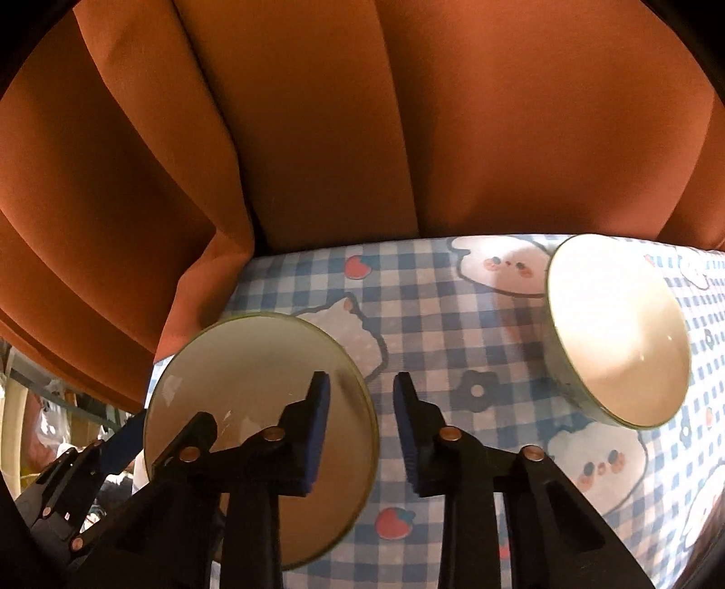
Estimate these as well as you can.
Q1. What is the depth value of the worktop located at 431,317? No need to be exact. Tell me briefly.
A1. I'd estimate 0.20 metres.

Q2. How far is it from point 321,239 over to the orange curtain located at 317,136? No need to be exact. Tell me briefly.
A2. Roughly 0.11 metres.

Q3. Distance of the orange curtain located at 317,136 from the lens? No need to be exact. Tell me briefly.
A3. I'd estimate 0.14 metres.

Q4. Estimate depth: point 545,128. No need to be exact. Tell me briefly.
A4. Roughly 0.13 metres.

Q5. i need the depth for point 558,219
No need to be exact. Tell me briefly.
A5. Roughly 0.21 metres from the viewpoint.

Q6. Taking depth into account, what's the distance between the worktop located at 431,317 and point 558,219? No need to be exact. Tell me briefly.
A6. About 0.17 metres apart.

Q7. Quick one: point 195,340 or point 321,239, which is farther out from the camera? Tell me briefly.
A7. Point 321,239, I'd say.

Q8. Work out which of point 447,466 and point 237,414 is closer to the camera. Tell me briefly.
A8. Point 447,466 is closer.

